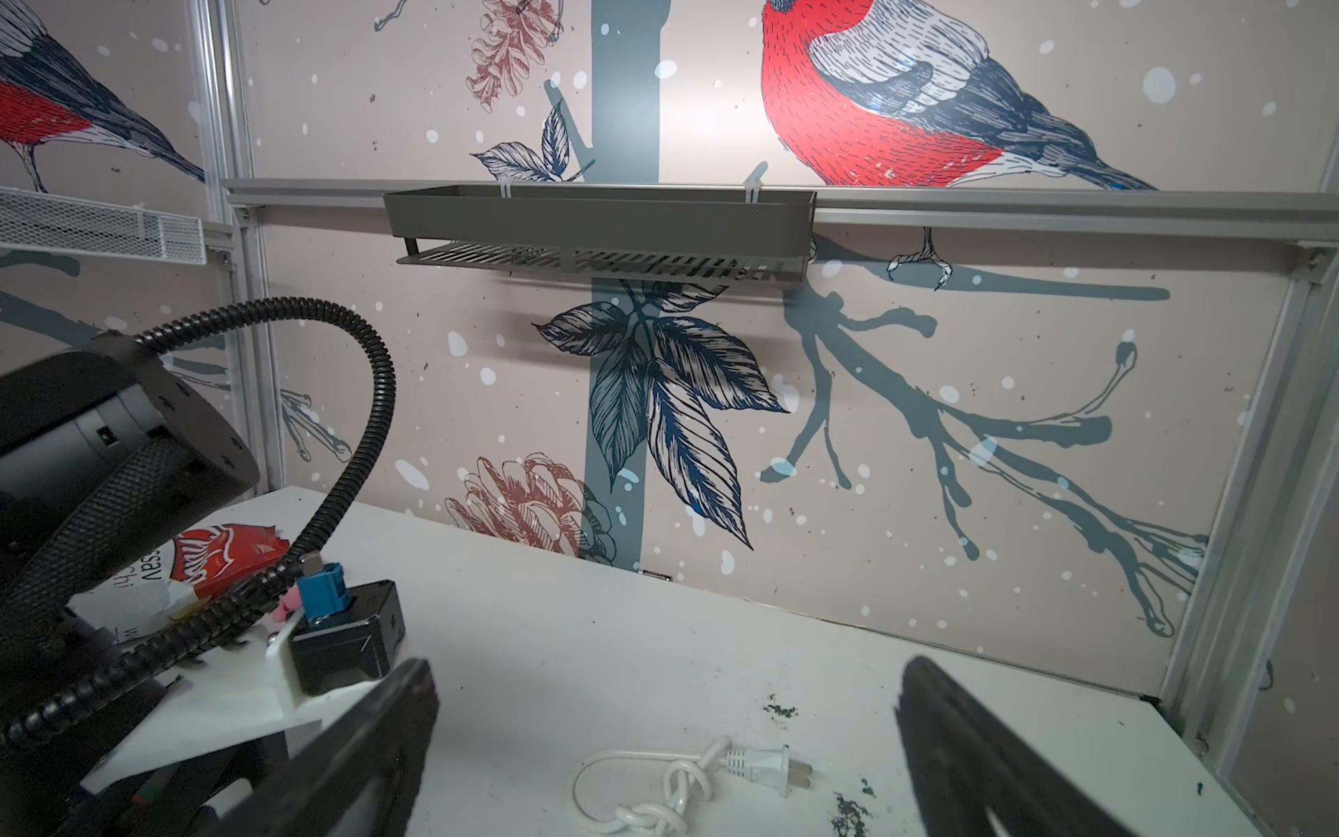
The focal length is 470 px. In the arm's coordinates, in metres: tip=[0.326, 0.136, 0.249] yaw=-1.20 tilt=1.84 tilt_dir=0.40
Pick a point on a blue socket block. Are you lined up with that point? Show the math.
Blue socket block: at (323, 591)
Going straight down, the gripper lands: below the picture
Offset right in the picture ≈ -0.137 m
Offset up in the picture ≈ 0.097 m
Picture right, in the arm's axes = (cos(yaw), sin(yaw)) = (cos(-1.20), sin(-1.20)) = (0.362, -0.932)
Picture up, in the arm's axes = (-sin(yaw), cos(yaw)) = (0.932, 0.362)
Move = offset right · picture right + offset up · picture up = -0.137 · (0.362, -0.932) + 0.097 · (0.932, 0.362) = (0.041, 0.163) m
Goal = tip + move = (0.326, 0.136) + (0.041, 0.163) = (0.367, 0.299) m
Length of the move = √(0.041² + 0.163²) = 0.168 m
Lined up (within 0.02 m)? 0.168 ≥ 0.02, so no
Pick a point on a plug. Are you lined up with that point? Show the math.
Plug: at (769, 768)
Going straight down, the gripper lands: below the picture
Offset right in the picture ≈ 0.095 m
Offset up in the picture ≈ 0.193 m
Picture right, in the arm's axes = (cos(yaw), sin(yaw)) = (cos(-1.20), sin(-1.20)) = (0.362, -0.932)
Picture up, in the arm's axes = (-sin(yaw), cos(yaw)) = (0.932, 0.362)
Move = offset right · picture right + offset up · picture up = 0.095 · (0.362, -0.932) + 0.193 · (0.932, 0.362) = (0.214, -0.019) m
Goal = tip + move = (0.326, 0.136) + (0.214, -0.019) = (0.540, 0.117) m
Length of the move = √(0.214² + (-0.019)²) = 0.215 m
Lined up (within 0.02 m)? 0.215 ≥ 0.02, so no
